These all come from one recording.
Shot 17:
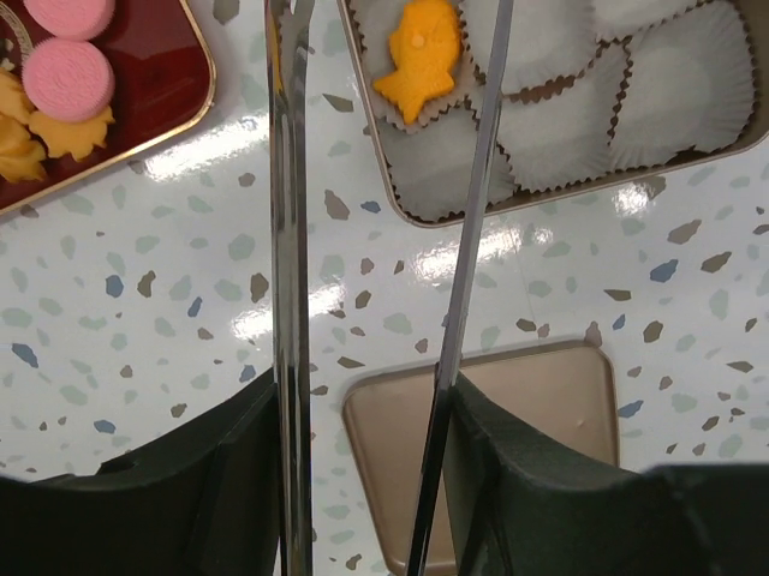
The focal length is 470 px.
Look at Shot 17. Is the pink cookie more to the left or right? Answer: left
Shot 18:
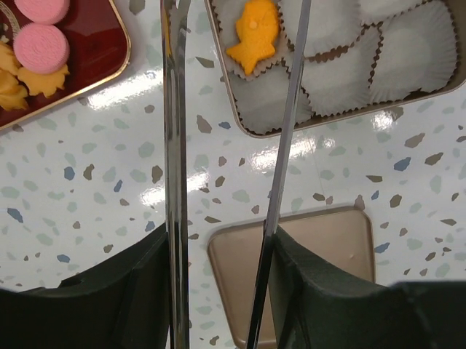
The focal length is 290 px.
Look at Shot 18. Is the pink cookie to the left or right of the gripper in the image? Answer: left
